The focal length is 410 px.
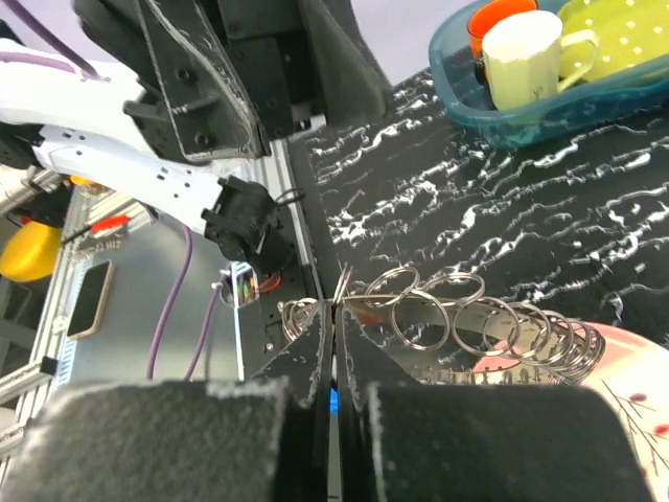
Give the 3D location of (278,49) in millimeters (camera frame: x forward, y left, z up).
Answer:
(207, 31, 105)

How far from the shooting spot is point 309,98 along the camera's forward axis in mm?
227

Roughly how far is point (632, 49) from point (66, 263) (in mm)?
1053

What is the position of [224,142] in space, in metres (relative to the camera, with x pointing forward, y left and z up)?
(0.179, 0.050, 0.049)

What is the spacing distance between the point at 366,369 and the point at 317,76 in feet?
0.569

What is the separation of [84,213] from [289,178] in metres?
0.591

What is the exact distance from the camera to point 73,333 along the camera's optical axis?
718 mm

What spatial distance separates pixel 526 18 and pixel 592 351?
1.225 ft

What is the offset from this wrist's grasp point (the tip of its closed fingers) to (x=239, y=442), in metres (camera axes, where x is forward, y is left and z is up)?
(-0.110, 0.008, 0.001)

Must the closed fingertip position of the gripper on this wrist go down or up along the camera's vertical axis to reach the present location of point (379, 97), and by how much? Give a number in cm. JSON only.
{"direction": "up", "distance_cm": 8.0}

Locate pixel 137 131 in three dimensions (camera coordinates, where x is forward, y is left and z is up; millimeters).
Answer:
(343, 170, 105)

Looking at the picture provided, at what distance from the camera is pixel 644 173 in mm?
435

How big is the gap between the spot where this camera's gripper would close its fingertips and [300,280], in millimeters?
410

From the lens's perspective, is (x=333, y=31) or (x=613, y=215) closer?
(x=333, y=31)

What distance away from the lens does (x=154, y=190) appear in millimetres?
456

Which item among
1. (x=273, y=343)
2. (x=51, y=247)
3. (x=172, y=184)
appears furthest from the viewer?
(x=51, y=247)

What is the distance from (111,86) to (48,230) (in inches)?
81.17

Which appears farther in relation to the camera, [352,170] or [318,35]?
[352,170]

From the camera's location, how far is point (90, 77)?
0.349m

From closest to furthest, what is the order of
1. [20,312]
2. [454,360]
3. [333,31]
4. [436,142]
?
[333,31] → [454,360] → [436,142] → [20,312]

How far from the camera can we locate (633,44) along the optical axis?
0.490m

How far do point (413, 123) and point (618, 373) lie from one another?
0.432 meters

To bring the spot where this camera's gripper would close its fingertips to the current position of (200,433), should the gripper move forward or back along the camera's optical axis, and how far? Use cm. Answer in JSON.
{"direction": "back", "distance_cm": 11.7}

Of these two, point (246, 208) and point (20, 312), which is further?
point (20, 312)

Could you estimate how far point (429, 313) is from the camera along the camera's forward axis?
0.458 metres

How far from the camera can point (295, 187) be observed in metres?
0.675

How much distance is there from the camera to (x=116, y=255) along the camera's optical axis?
0.804 metres
